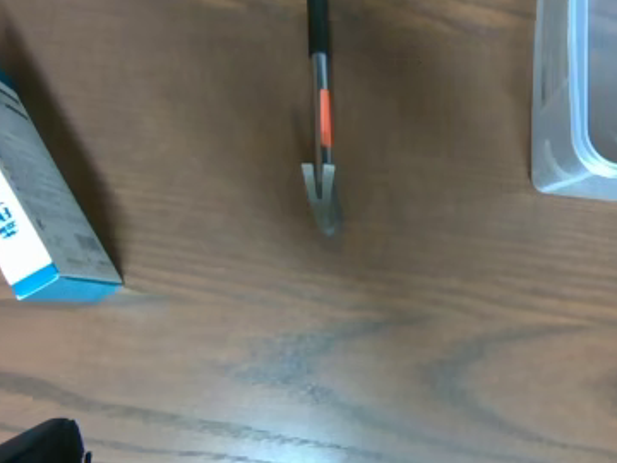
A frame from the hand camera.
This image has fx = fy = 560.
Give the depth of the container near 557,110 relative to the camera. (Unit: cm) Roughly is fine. The depth is 27 centimeters.
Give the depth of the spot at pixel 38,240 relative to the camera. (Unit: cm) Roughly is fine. The depth is 27 centimeters.
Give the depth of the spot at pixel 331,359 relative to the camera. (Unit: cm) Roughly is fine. The depth is 32 centimeters.
